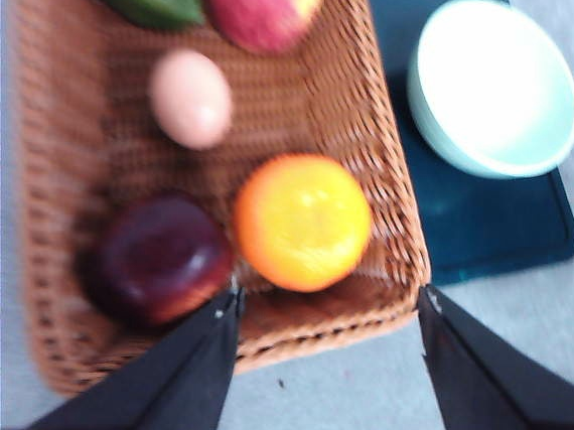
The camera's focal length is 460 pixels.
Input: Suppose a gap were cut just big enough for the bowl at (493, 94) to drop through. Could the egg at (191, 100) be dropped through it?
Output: yes
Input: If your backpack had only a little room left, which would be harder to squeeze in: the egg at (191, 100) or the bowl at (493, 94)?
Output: the bowl
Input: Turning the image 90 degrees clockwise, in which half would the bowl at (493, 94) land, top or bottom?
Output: bottom
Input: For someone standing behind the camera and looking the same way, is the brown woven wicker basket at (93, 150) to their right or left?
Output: left
